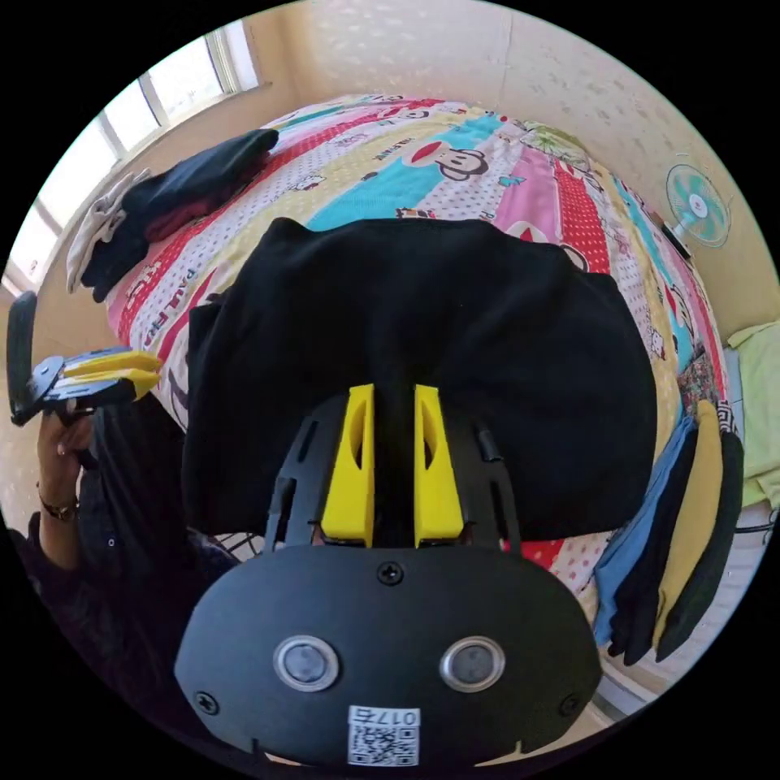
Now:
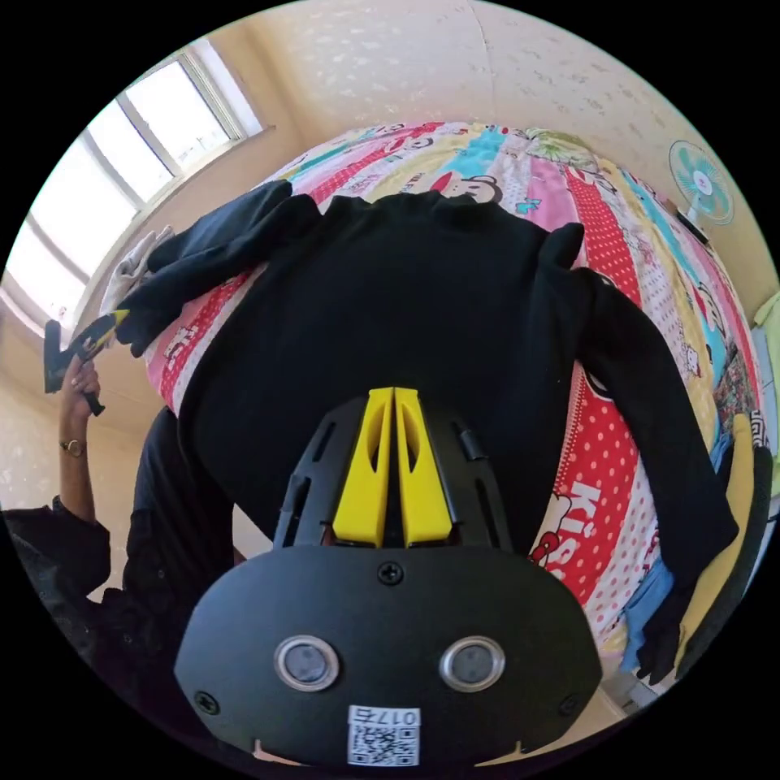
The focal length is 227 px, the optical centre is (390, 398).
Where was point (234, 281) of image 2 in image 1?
[207, 218]
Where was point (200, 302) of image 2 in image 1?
[169, 240]
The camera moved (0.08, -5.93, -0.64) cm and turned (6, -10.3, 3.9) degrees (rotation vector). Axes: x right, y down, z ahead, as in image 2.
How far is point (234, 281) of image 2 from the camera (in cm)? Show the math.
Match in image 1: (207, 218)
Lens distortion: too large to triangulate
Estimated depth ~ 41.9 cm
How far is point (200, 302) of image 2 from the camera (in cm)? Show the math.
Match in image 1: (169, 240)
Lens distortion: too large to triangulate
Estimated depth ~ 43.7 cm
